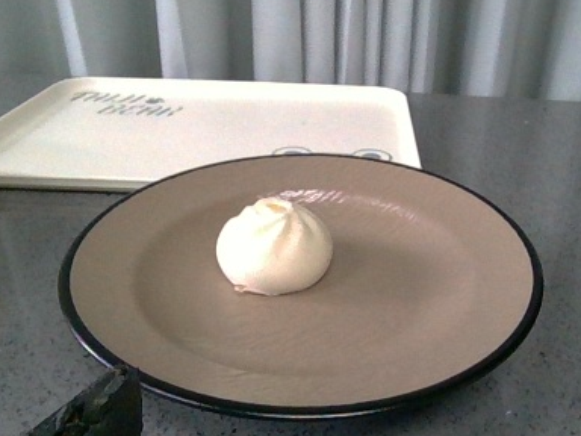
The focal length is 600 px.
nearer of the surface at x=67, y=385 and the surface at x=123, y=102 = surface at x=67, y=385
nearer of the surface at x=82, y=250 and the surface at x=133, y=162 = surface at x=82, y=250
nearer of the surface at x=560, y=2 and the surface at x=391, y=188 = surface at x=391, y=188
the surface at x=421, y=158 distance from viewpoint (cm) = 53.2
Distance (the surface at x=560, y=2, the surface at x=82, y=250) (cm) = 60.2
